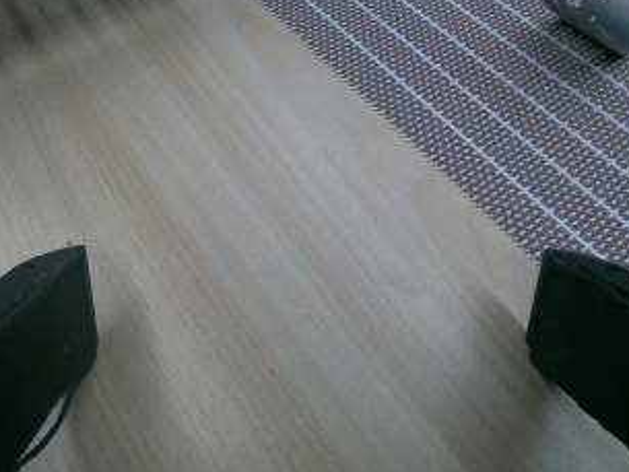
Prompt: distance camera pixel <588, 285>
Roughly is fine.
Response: approximately 0.07 m

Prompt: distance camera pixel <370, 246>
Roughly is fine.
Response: approximately 0.11 m

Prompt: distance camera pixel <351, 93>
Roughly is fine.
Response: approximately 0.13 m

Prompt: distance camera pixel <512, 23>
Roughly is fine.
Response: approximately 0.15 m

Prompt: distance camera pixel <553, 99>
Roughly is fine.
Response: approximately 0.13 m

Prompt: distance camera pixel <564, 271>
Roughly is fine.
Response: approximately 0.07 m

